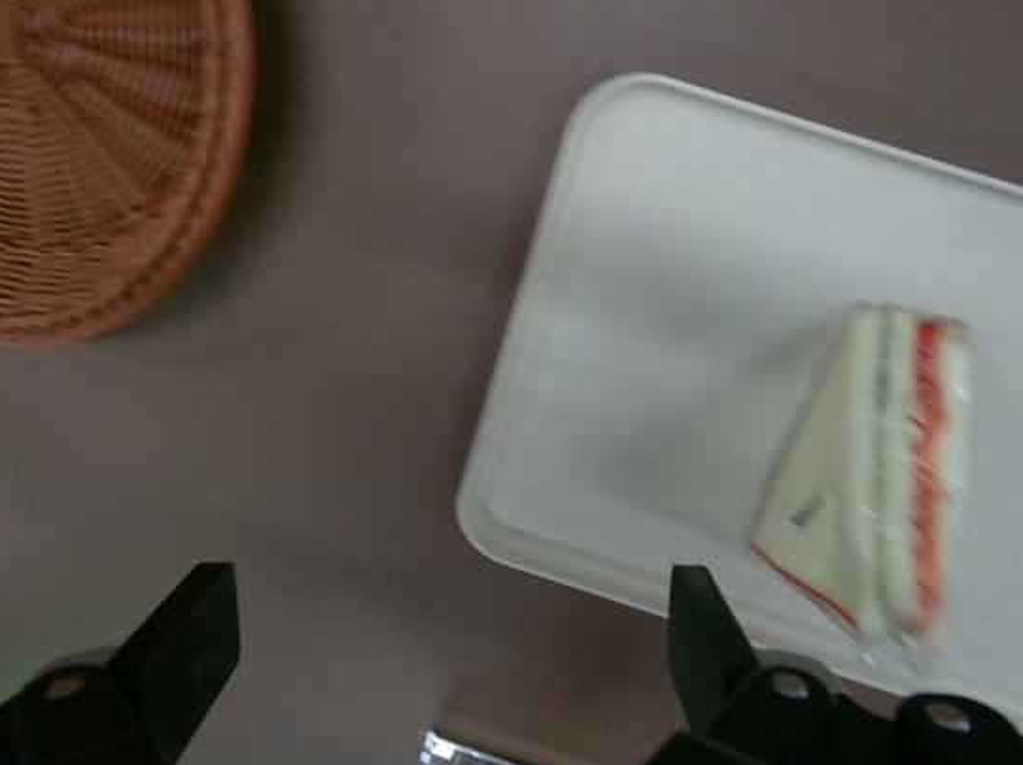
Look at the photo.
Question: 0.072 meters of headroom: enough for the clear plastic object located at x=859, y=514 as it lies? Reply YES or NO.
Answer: NO

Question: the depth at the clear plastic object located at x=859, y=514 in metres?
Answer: around 0.294 meters

